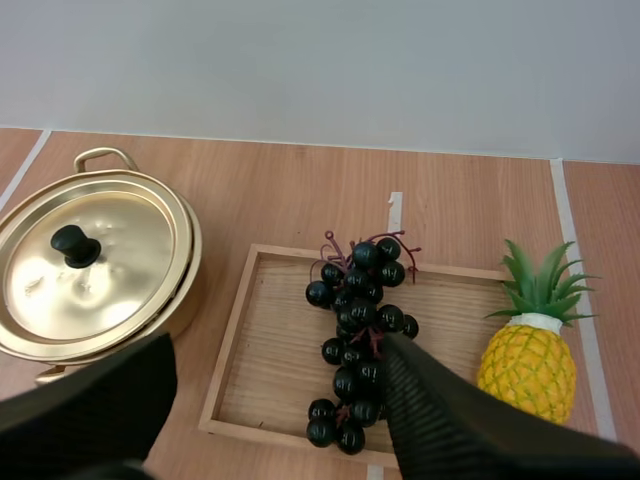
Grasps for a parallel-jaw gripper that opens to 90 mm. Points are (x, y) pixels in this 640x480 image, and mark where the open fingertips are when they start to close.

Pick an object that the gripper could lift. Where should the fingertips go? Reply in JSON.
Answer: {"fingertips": [[60, 278], [108, 231]]}

